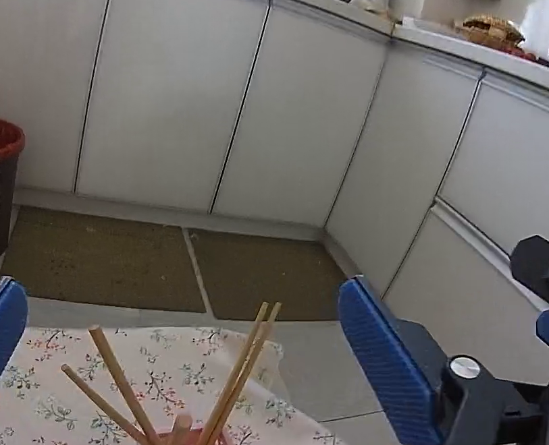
**What distance separates the spot at column 107, row 43 from the camera in m? Digits only.**
0.877

**Which one is less deep in the scene, the spot at column 190, row 398 or the spot at column 134, row 100?**
spot at column 190, row 398

**Guess how far the spot at column 145, row 114 is from the lens. Report lengths in m. Digits only.**
1.008

**Depth to the spot at column 292, row 181, please. Report lengths in m. Digits only.**
1.272

**From where this photo was taken, how far away is the spot at column 350, row 381 in m? Digits only.**
0.930

**Is the gap between the camera and the spot at column 102, row 67 smaller than 1.9 meters? Yes or no?**
Yes.

